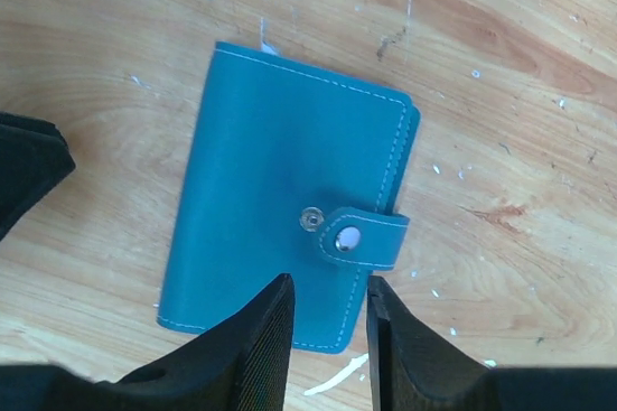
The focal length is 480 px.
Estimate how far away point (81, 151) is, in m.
0.17
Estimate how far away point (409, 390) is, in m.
0.07
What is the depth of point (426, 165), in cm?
19.6
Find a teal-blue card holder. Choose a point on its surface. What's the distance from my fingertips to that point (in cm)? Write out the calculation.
Where the fingertips would meet: at (331, 290), depth ≈ 14.9 cm
Teal-blue card holder: at (304, 137), depth ≈ 17.1 cm
Ahead = object depth − fingertip depth = 17.1 − 14.9 = 2.2 cm
Right of the fingertips ≈ -1.1 cm
Down from the fingertips ≈ -5.1 cm
Straight-line distance = √(ahead² + right² + down²) = √(2.2² + (-1.1)² + (-5.1)²) = 5.7 cm
